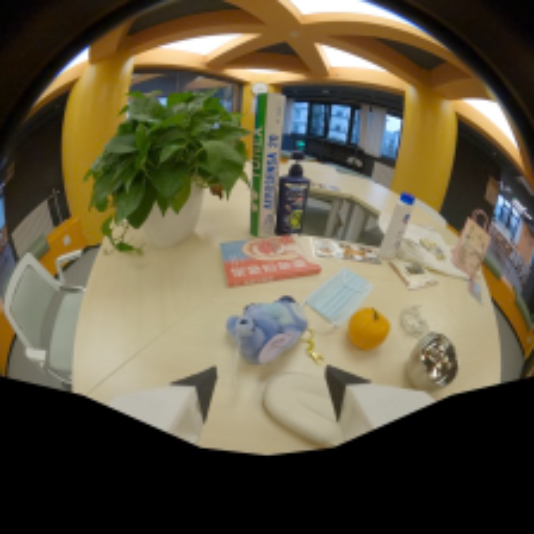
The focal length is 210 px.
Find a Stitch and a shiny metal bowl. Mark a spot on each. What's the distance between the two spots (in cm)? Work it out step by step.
Stitch: pixel (268, 327), depth ≈ 27.2 cm
Shiny metal bowl: pixel (432, 358), depth ≈ 21.6 cm
Offset across the image ≈ 25.8 cm
Depth offset = 27.2 − 21.6 = 5.6 cm
Straight-line distance = √(offset across the image² + depth offset²) = √(25.8² + 5.6²) = 26.4 cm
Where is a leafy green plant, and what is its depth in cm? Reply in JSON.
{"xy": [168, 153], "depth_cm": 25.3}
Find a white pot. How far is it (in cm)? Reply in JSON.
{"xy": [168, 222], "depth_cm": 44.4}
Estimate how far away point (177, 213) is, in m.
0.356
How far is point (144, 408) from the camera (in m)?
0.065
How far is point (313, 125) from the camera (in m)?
4.702
